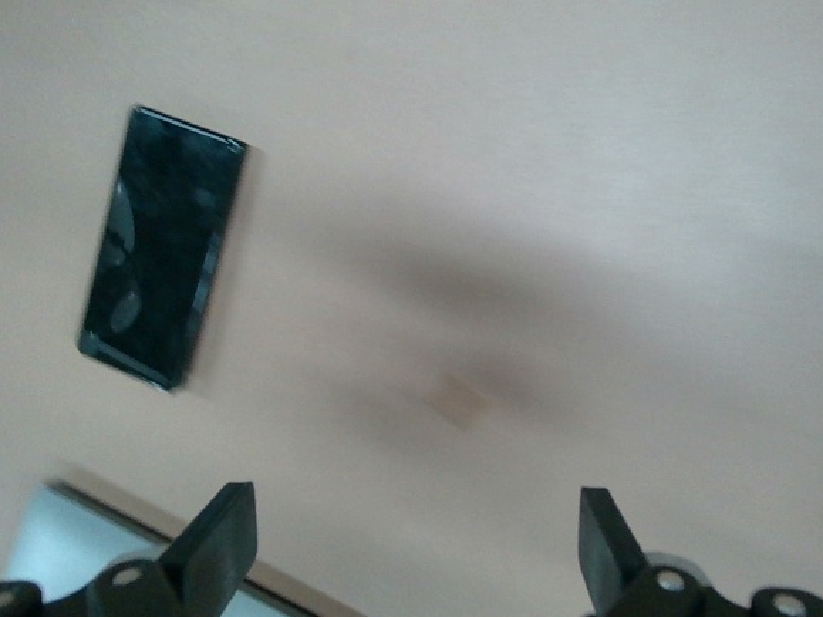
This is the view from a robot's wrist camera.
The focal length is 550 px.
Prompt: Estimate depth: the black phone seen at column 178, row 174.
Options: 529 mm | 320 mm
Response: 320 mm

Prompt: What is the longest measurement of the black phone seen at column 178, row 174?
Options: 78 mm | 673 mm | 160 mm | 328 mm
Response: 160 mm

